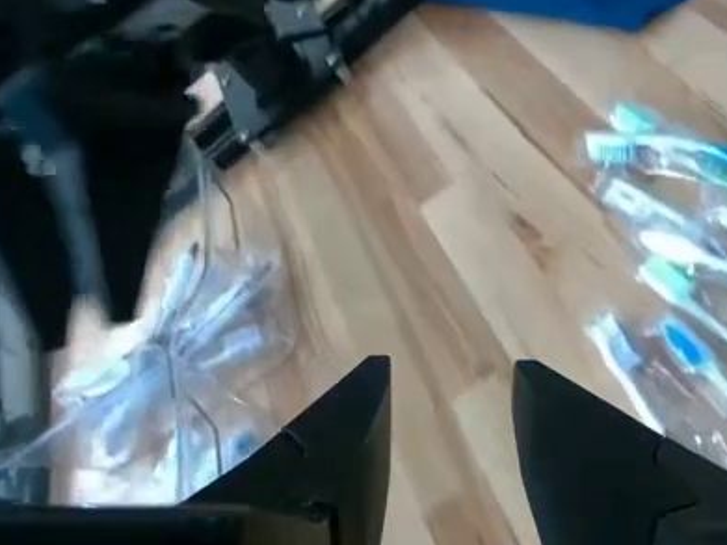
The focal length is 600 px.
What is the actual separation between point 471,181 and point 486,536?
0.772 feet

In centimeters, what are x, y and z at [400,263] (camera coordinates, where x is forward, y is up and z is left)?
(42.9, 0.6, -2.7)

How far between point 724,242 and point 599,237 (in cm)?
6.7

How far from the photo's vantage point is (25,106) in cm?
18.6

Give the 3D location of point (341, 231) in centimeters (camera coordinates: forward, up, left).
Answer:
(48.0, 3.2, 1.7)

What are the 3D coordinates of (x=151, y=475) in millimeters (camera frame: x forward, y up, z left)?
(474, -158, 164)

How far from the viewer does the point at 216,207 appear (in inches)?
23.40

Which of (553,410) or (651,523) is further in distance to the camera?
(553,410)

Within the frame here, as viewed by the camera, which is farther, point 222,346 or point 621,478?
point 222,346

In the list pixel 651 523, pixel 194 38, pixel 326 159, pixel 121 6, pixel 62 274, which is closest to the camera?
pixel 651 523

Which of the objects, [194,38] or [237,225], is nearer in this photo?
[194,38]

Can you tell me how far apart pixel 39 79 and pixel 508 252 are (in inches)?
10.85

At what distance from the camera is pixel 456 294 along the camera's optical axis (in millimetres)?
388

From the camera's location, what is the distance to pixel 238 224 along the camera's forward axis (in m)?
0.562

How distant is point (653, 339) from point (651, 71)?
18.3 centimetres

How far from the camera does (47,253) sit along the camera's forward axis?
0.235 metres

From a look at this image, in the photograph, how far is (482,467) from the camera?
327mm

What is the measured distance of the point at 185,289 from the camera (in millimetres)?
511

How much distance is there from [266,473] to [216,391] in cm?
42.5

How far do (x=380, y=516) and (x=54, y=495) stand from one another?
1.774ft

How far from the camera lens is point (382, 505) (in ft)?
0.303

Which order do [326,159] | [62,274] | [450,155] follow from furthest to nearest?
[326,159] → [450,155] → [62,274]

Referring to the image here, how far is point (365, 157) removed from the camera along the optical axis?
505mm
